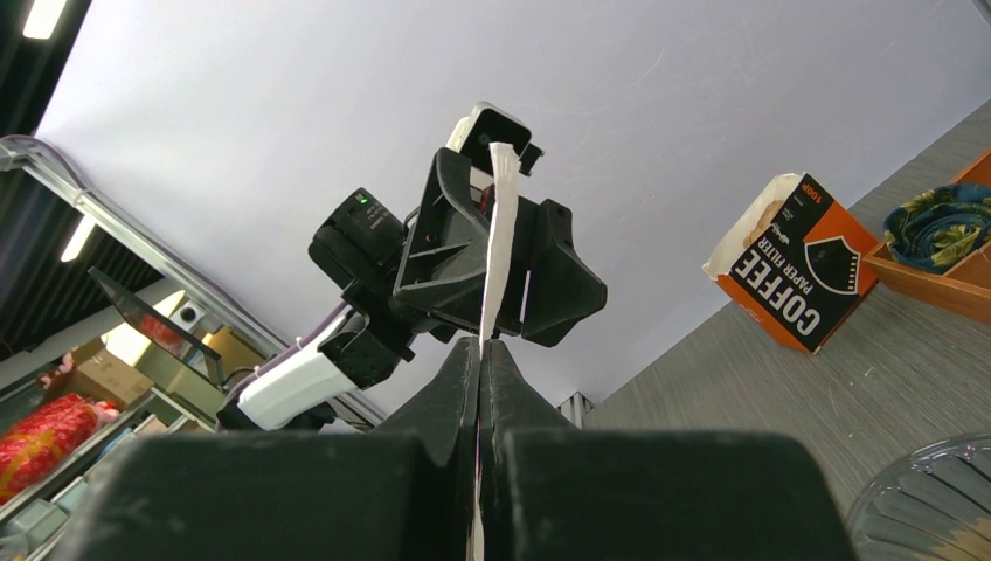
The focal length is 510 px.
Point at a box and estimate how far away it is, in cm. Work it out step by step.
Pixel: (782, 265)
Opposite edges: (743, 215), (852, 309)
Apparent size = sqrt((852 - 743)^2 + (309 - 215)^2) = 144 px
Actual size ≈ 14.3 cm
Distance = focal length * actual size / apparent size = 510 * 14.3 / 144 = 50.6 cm
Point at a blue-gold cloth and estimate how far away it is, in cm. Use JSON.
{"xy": [937, 227], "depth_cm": 44.9}
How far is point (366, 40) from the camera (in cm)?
67.5
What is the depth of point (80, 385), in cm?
348.3
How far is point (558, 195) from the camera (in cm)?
73.2
